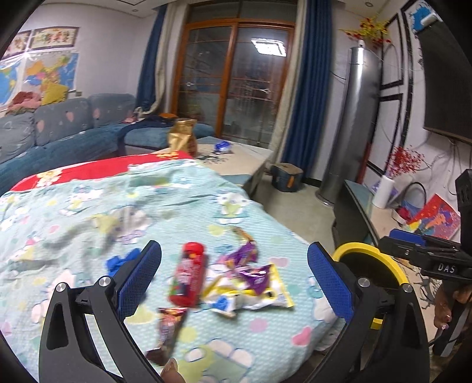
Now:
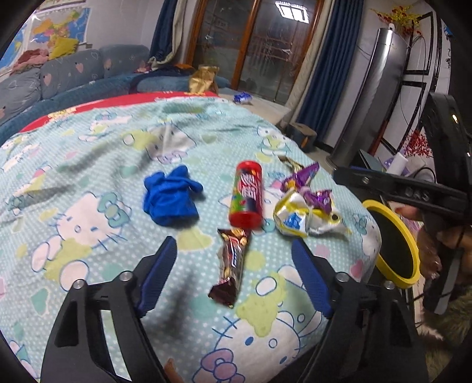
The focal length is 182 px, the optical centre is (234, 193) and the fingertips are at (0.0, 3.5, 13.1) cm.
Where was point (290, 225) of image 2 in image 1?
[216, 307]
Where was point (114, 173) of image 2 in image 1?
[85, 255]
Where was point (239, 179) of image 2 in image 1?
[179, 264]
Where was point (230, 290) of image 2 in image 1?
[160, 356]
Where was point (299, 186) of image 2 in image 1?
[237, 265]
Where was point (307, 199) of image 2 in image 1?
[241, 279]
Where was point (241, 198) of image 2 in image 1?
[176, 283]
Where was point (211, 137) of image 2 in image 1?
[169, 212]
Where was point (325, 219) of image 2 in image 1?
[259, 297]
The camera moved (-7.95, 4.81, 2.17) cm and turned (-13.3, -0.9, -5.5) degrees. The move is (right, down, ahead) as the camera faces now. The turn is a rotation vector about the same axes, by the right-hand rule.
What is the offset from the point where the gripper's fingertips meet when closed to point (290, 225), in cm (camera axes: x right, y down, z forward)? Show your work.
In image 1: (216, 307)
Lens distortion: too large to triangulate
Depth by eye ≈ 16.6 cm
Right of the camera ≈ 5.3 cm
Down from the camera ≈ 3.1 cm
Offset = (right, down, depth) − fingertips = (5.3, 3.1, 16.6) − (0.0, 3.5, 13.1) = (5.3, -0.4, 3.5) cm
If I closed now, would that point be between the fingertips? no
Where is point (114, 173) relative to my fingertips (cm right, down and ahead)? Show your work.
In image 1: (85, 255)
Lens distortion: too large to triangulate
Depth by eye ≈ 18.4 cm
Right of the camera ≈ -14.5 cm
Down from the camera ≈ -2.4 cm
Offset = (right, down, depth) − fingertips = (-14.5, -2.4, 18.4) − (0.0, 3.5, 13.1) = (-14.5, -5.9, 5.3) cm
If I closed now, would that point be between the fingertips? no
